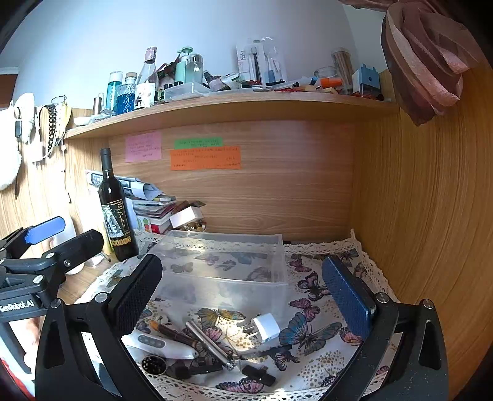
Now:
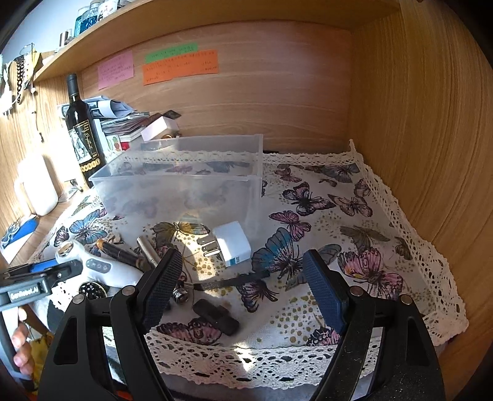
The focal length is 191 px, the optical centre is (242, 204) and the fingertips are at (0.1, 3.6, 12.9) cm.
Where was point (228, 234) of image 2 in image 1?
[265, 323]
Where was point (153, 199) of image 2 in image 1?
[190, 286]
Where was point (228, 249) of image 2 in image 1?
[266, 333]
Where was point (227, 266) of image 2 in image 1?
[262, 342]
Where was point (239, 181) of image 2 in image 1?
[270, 286]
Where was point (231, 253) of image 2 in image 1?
[267, 334]
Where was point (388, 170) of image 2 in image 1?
[381, 255]
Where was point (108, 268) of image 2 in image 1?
[162, 344]
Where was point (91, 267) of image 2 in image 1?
[144, 342]
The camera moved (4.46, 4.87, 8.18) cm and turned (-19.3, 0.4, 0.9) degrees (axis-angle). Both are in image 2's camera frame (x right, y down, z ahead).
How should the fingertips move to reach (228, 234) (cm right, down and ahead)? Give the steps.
Match in image 1: (265, 323)
Lens distortion: too large to triangulate
Depth ≈ 18.3 cm
Right of the camera = (x - centre x) * depth / focal length = (228 - 242) * 18.3 / 191 = -1.3 cm
Down from the camera = (y - centre y) * depth / focal length = (234 - 204) * 18.3 / 191 = 2.9 cm
Offset = (right, down, depth) - fingertips = (-1.3, 2.9, 18.3) - (0.1, 3.6, 12.9) = (-1.4, -0.7, 5.4) cm
If I closed now, would that point be between the fingertips? no
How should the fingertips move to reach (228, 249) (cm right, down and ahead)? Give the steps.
Match in image 1: (266, 333)
Lens distortion: too large to triangulate
Depth ≈ 17.7 cm
Right of the camera = (x - centre x) * depth / focal length = (228 - 242) * 17.7 / 191 = -1.3 cm
Down from the camera = (y - centre y) * depth / focal length = (249 - 204) * 17.7 / 191 = 4.2 cm
Offset = (right, down, depth) - fingertips = (-1.3, 4.2, 17.7) - (0.1, 3.6, 12.9) = (-1.4, 0.6, 4.8) cm
If I closed now, would that point be between the fingertips? no
